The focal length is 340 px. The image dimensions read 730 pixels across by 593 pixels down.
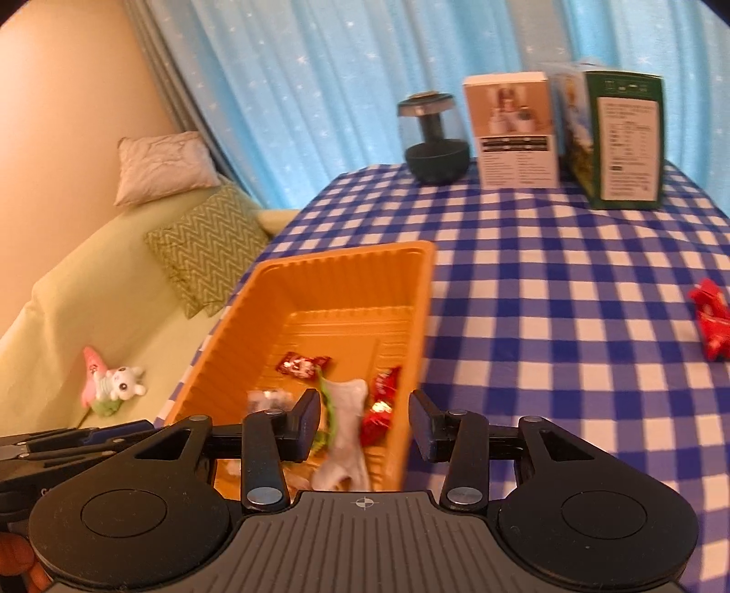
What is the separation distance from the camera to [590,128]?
1.055ft

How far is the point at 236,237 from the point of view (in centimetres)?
117.7

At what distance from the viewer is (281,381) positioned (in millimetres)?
343

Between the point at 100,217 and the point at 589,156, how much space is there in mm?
1604

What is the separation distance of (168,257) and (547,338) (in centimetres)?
120.8

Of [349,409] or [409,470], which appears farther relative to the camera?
[349,409]

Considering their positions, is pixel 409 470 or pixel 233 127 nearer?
pixel 409 470

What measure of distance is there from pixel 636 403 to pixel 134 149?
1683 millimetres

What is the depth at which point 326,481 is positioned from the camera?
227 millimetres

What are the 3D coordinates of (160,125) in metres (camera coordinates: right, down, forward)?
(-0.973, -0.909, 1.233)

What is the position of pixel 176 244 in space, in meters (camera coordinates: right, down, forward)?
(-0.666, -0.253, 1.068)

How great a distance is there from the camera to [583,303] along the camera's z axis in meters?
0.294

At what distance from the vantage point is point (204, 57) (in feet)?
3.096

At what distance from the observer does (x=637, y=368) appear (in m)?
0.224

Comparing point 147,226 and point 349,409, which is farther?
point 147,226

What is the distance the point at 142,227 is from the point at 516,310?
1.280 metres

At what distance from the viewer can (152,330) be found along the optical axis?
115.3 cm
